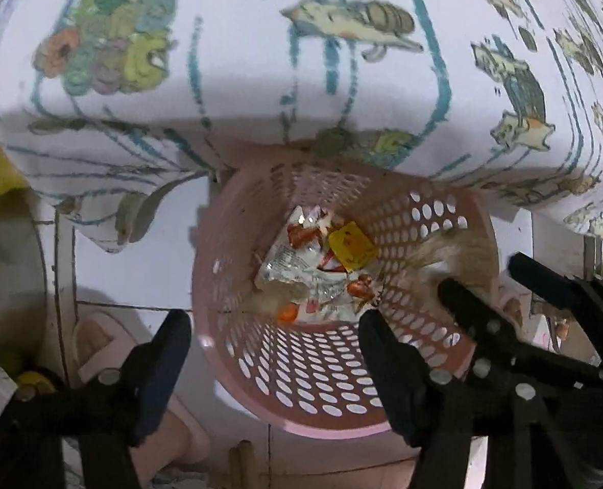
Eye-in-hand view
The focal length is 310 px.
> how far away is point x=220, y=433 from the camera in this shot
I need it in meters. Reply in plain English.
Point x=220, y=433 has a depth from the camera of 0.409m.
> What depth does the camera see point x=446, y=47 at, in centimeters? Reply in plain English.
Relative to the camera, point x=446, y=47 sits at a depth of 10.0cm.
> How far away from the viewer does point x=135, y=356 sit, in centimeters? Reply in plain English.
Point x=135, y=356 appears at a camera distance of 7.9cm.
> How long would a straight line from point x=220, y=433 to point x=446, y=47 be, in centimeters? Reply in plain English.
The distance of point x=220, y=433 from point x=446, y=47 is about 51.7cm.
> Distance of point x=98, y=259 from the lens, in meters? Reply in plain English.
From where the picture was taken, point x=98, y=259 is about 0.384m away.
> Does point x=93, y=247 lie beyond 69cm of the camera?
No
